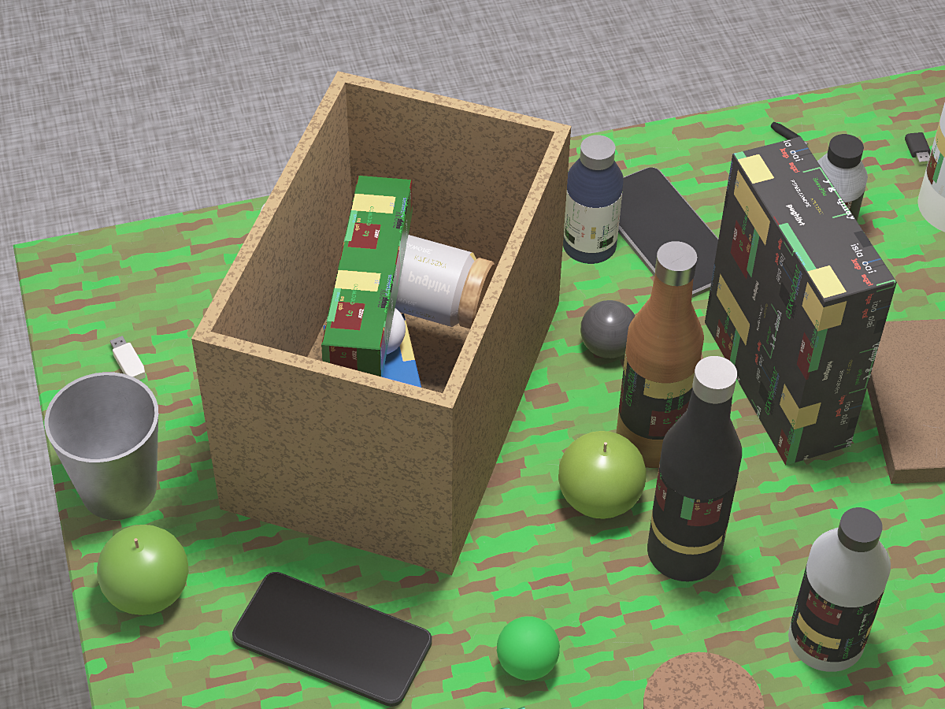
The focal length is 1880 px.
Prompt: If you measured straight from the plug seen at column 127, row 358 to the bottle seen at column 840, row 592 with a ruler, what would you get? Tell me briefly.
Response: About 0.64 m, straight-line.

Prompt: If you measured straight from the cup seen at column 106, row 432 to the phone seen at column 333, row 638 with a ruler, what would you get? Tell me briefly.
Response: About 0.26 m, straight-line.

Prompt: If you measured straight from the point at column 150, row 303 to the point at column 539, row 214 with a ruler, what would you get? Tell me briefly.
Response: About 0.40 m, straight-line.

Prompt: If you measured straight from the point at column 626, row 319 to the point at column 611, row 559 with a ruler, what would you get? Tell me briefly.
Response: About 0.22 m, straight-line.

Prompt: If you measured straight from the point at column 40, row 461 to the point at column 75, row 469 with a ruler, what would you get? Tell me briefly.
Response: About 0.94 m, straight-line.

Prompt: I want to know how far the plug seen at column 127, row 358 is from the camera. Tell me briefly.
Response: I'd estimate 1.62 m.

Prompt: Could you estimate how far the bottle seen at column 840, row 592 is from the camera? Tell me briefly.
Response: Depth: 1.36 m.

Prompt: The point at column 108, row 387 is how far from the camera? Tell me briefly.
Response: About 1.51 m from the camera.

